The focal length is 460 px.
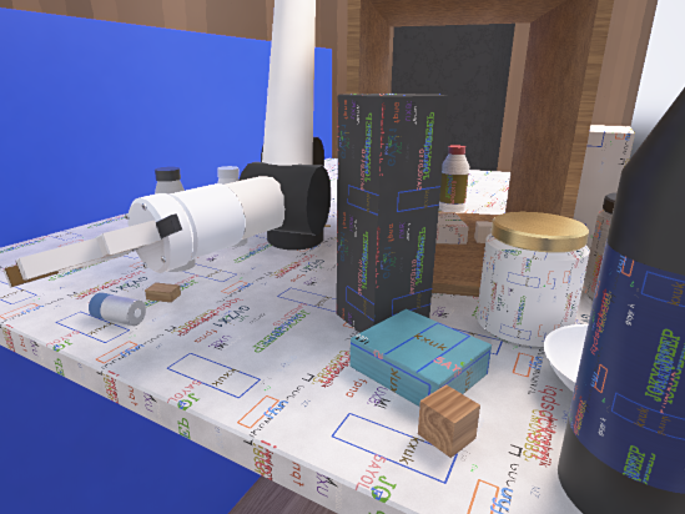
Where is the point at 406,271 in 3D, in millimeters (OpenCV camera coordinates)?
(57, 13, 419)

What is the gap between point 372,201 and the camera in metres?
0.385

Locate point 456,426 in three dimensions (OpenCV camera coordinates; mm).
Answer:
(71, 106, 291)

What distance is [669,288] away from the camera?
0.204 m

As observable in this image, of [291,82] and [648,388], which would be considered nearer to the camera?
[648,388]

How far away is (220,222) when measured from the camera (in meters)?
0.356

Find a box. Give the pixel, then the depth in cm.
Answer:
(419, 356), 35.6 cm

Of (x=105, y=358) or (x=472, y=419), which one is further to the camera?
(x=105, y=358)

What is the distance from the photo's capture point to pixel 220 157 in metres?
1.029

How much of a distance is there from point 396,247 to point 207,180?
2.350 ft

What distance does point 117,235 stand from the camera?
0.289m

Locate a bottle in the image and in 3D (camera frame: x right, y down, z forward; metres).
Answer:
(454, 180), at (0.205, -0.141, 0.842)

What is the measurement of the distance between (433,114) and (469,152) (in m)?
1.860

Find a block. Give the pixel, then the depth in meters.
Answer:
[162,292], 0.496 meters

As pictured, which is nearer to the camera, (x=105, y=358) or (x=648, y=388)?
(x=648, y=388)

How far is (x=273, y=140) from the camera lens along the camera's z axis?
1.457 ft

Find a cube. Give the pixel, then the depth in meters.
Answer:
(448,421), 0.293 meters

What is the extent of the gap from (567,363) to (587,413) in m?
0.141

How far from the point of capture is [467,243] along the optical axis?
0.655 meters

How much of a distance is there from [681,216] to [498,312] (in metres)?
0.238

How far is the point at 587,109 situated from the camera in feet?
1.432
